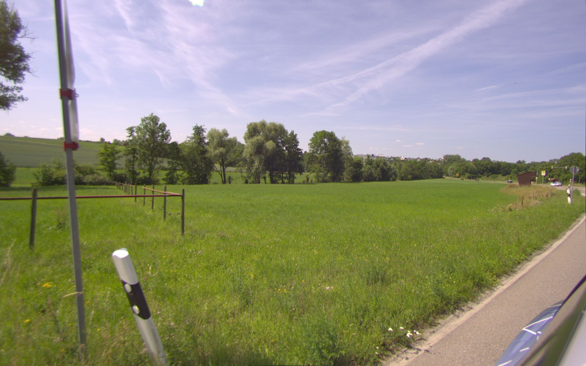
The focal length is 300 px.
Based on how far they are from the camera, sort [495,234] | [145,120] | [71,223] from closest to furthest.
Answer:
[495,234] → [71,223] → [145,120]

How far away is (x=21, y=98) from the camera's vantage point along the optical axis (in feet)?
187

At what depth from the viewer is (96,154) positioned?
216ft

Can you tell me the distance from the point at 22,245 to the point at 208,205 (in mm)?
10736

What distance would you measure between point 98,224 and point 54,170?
240ft

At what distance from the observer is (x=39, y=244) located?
20.7 ft

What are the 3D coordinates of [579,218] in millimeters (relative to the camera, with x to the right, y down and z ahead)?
(11370, 1478, 11854)

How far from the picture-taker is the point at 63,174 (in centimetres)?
6106

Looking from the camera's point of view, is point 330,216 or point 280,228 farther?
point 330,216

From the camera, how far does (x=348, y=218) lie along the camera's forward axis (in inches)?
488

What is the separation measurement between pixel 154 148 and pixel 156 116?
826cm

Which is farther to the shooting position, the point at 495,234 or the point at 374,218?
the point at 374,218

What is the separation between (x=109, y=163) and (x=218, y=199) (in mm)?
57562

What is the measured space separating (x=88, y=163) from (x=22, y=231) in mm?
71464

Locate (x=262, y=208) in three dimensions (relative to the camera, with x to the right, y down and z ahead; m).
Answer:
(-1.35, 1.44, 15.47)

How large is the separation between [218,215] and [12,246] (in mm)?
7660

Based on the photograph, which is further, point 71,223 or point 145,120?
point 145,120

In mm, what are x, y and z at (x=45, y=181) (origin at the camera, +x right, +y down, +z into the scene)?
(-49103, 277, 61142)

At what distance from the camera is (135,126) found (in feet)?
235

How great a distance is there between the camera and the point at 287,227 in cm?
915

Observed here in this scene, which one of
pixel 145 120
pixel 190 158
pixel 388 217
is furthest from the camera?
pixel 190 158

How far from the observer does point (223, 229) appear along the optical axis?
365 inches

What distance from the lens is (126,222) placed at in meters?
9.93
